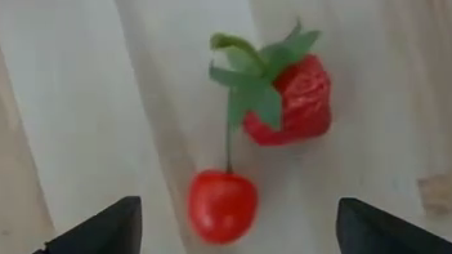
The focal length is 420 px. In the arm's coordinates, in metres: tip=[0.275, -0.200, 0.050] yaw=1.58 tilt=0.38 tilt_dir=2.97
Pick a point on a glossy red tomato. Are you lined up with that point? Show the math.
Glossy red tomato: at (223, 191)
Going straight down, the gripper lands at: (229, 203)
Gap right in the image ≈ -0.002 m
Gap up in the image ≈ 0.004 m
Image right, in the arm's axes = (cos(yaw), sin(yaw)) = (cos(1.58), sin(1.58)) = (-0.009, 1.000)
Image up, in the arm's axes = (-sin(yaw), cos(yaw)) = (-1.000, -0.009)
Move = gap right × image right + gap up × image up = -0.002 × (-0.009, 1.000) + 0.004 × (-1.000, -0.009) = (-0.004, -0.002) m
New position = tip + move = (0.275, -0.200) + (-0.004, -0.002) = (0.271, -0.202) m
Length of the move = √((-0.004)² + (-0.002)²) = 0.004 m
Lined up (within 0.02 m)? 0.004 < 0.02, so yes
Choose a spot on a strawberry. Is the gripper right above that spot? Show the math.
Strawberry: at (278, 81)
Going straight down, the gripper lands at: (229, 203)
Gap right in the image ≈ 0.013 m
Gap up in the image ≈ 0.037 m
Image right, in the arm's axes = (cos(yaw), sin(yaw)) = (cos(1.58), sin(1.58)) = (-0.009, 1.000)
Image up, in the arm's axes = (-sin(yaw), cos(yaw)) = (-1.000, -0.009)
Move = gap right × image right + gap up × image up = 0.013 × (-0.009, 1.000) + 0.037 × (-1.000, -0.009) = (-0.037, 0.013) m
New position = tip + move = (0.275, -0.200) + (-0.037, 0.013) = (0.238, -0.187) m
Length of the move = √((-0.037)² + 0.013²) = 0.039 m
Lined up (within 0.02 m)? 0.039 ≥ 0.02, so no
